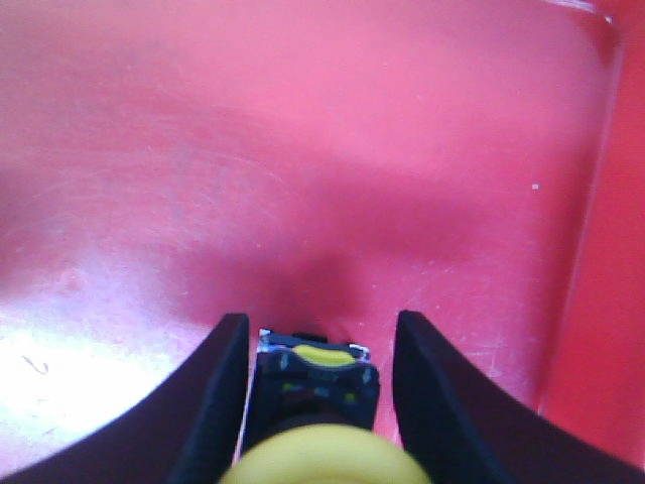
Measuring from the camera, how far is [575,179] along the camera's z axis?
0.15 meters

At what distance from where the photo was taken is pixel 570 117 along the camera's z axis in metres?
0.15

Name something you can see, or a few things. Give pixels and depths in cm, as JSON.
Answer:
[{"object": "yellow-capped switch", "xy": [315, 402], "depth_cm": 10.5}]

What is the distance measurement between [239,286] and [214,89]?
0.06 meters

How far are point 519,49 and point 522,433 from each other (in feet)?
0.40

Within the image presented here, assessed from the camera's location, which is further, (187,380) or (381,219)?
(381,219)

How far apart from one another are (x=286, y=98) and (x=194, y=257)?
0.184 ft

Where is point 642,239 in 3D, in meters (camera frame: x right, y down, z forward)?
(0.084, 0.003, 0.132)

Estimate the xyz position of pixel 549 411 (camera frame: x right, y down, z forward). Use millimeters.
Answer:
(69, 56, 152)

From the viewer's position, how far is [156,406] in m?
0.08

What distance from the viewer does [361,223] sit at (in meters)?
0.15

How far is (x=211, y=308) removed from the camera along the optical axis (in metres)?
0.15

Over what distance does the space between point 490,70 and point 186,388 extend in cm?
12.7

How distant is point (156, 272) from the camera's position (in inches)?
5.96

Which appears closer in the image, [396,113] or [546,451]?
[546,451]

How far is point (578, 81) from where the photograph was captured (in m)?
0.15

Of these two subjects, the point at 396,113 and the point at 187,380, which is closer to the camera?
the point at 187,380

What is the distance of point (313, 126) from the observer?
153 millimetres
